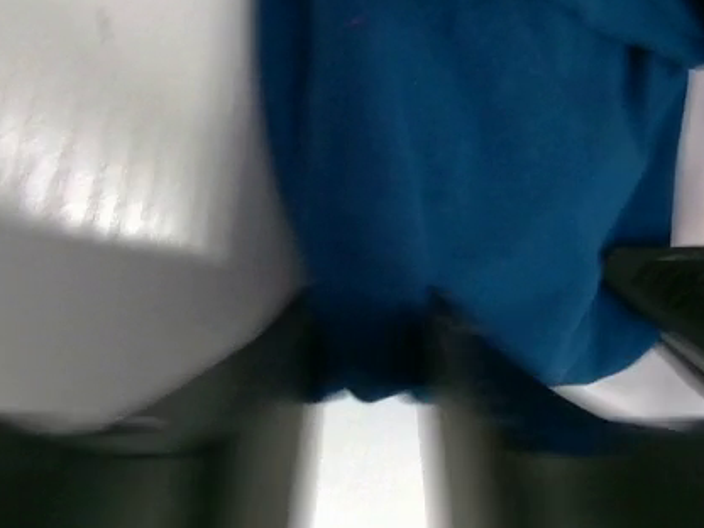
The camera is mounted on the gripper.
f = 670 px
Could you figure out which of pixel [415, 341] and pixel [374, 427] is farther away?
pixel [374, 427]
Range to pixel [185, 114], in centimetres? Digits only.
12.9
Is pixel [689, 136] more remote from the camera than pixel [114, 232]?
yep
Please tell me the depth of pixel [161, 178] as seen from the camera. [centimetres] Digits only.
12.8
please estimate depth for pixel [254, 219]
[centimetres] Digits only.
14.3
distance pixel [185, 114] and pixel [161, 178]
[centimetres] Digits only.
1.3
